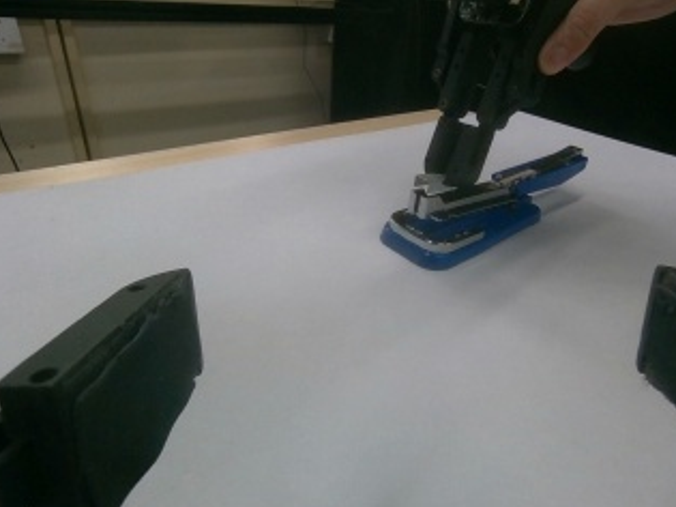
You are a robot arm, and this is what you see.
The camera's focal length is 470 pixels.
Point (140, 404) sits 0.072 metres from the camera.
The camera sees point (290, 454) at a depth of 0.178 metres.
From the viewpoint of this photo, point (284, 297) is 0.261 metres away.
